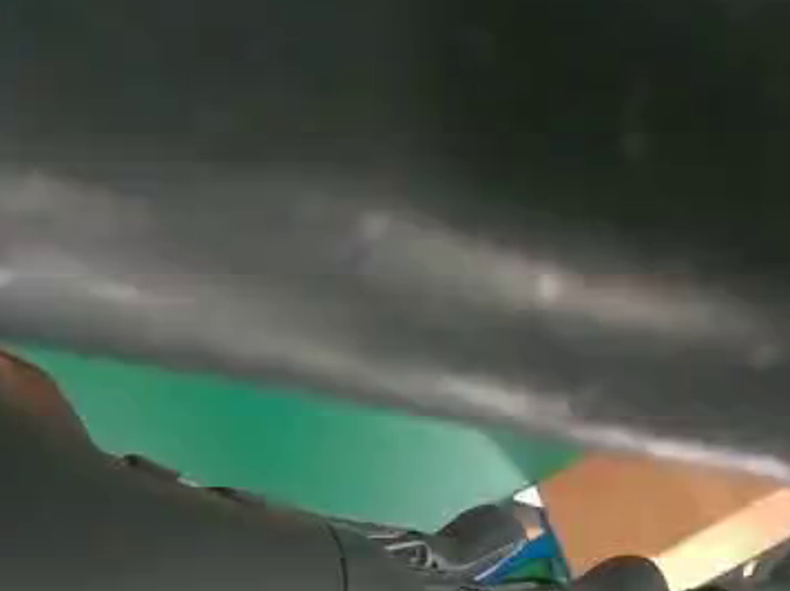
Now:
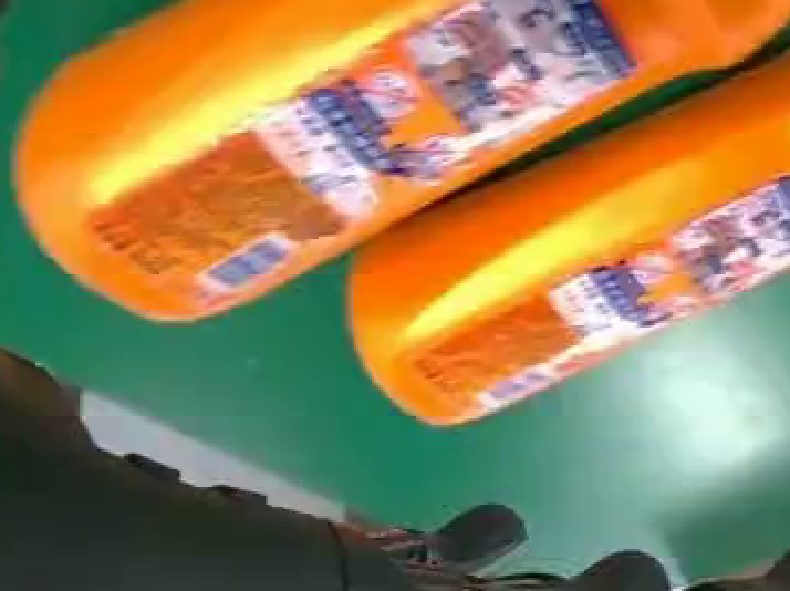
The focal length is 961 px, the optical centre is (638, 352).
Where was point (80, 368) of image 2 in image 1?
out of view
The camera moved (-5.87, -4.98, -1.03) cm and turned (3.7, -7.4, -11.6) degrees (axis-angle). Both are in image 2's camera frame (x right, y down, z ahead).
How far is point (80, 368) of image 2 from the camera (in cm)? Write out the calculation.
Match in image 1: out of view, so can't triangulate
Depth by eye ~ 46.1 cm
